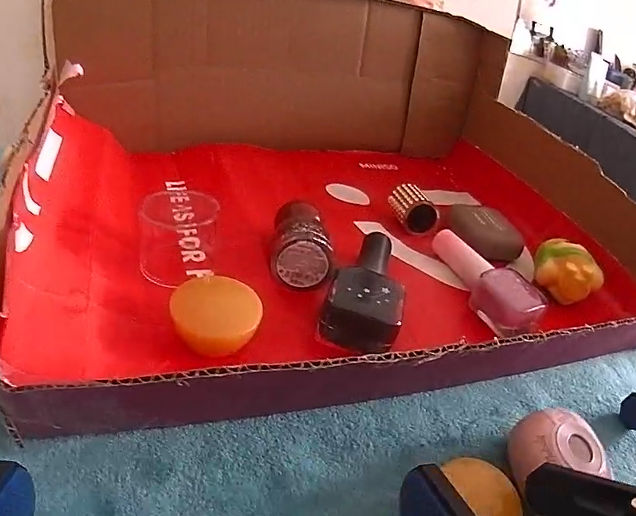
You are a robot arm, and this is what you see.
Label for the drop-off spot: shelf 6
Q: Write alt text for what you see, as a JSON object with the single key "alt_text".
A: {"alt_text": "A shallow cardboard box with a red lining holding nail polish bottles and other small items, resting on a blue cloth surface"}
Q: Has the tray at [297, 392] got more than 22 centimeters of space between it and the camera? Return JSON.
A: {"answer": false}
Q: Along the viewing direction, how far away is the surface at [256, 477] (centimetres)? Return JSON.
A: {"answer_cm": 14.8}
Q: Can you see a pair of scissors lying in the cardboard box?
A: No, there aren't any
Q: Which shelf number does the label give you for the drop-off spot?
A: The label gives shelf 6.
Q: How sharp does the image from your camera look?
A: Slightly soft and grainy
